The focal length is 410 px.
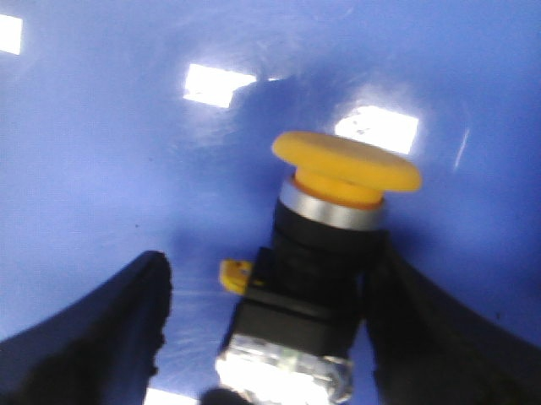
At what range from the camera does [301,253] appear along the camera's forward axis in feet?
0.337

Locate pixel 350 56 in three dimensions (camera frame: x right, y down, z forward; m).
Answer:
(0.023, -0.037, 0.122)

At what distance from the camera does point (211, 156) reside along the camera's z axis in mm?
130

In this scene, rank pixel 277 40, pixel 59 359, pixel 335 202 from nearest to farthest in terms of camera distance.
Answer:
1. pixel 59 359
2. pixel 335 202
3. pixel 277 40

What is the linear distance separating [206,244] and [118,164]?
0.038 metres

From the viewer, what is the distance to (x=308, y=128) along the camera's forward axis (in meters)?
0.127

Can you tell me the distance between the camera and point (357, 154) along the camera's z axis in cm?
9.9

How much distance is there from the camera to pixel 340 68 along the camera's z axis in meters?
0.123

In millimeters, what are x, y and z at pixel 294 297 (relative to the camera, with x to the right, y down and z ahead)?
(6, 29, 106)

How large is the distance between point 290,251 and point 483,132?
68mm

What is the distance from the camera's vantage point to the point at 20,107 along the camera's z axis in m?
0.133

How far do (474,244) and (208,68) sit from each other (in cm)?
9.7

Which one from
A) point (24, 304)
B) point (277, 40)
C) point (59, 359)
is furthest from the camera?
point (24, 304)

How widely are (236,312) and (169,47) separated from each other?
0.262 ft

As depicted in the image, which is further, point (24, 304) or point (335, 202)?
point (24, 304)

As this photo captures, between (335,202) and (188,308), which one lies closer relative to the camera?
(335,202)

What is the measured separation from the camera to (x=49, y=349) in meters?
0.068

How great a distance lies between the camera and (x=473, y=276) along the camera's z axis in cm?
13.0

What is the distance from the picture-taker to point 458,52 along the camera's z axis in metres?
0.119

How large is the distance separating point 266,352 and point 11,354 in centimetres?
6.0

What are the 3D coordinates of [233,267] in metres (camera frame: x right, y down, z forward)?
(-0.010, 0.023, 0.114)

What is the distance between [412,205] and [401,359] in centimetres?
4.9
